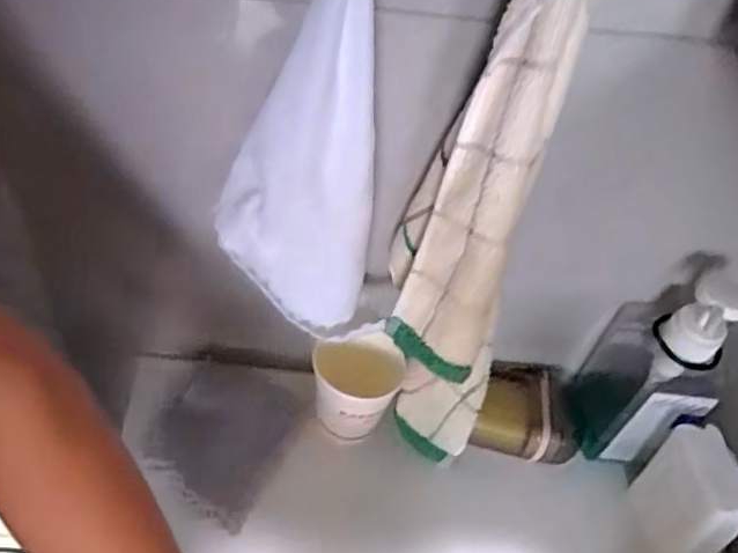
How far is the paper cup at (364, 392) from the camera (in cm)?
56.2
